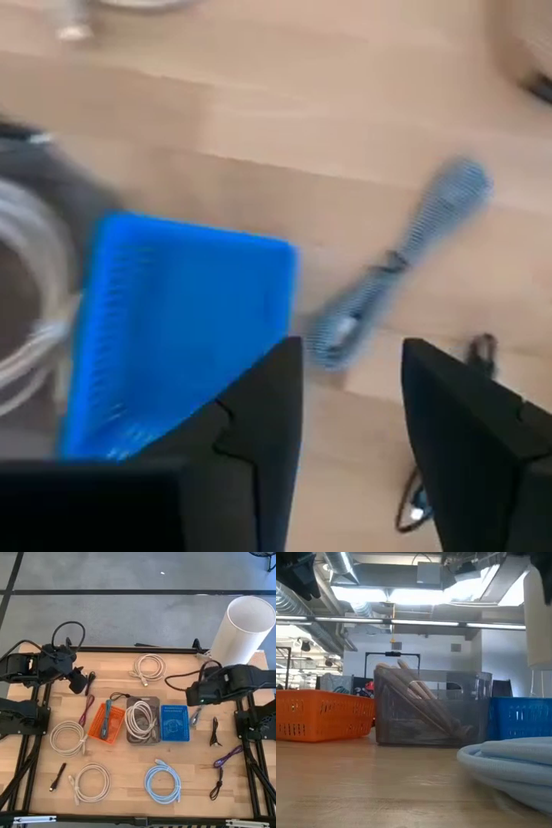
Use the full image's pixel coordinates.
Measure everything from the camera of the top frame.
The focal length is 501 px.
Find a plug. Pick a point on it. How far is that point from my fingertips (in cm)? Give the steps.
Where the fingertips would meet: at (358, 357), depth ~ 10.9 cm
Plug: at (393, 269), depth ~ 33.2 cm
Ahead = object depth - fingertip depth = 33.2 - 10.9 = 22.3 cm
Right of the fingertips ~ 4.4 cm
Down from the fingertips ~ -2.1 cm
Total distance = sqrt(ahead**2 + right**2 + down**2) = sqrt(22.3**2 + 4.4**2 + (-2.1)**2) = 22.8 cm
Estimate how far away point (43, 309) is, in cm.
34.1
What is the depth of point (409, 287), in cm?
33.4
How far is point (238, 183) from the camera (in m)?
0.34
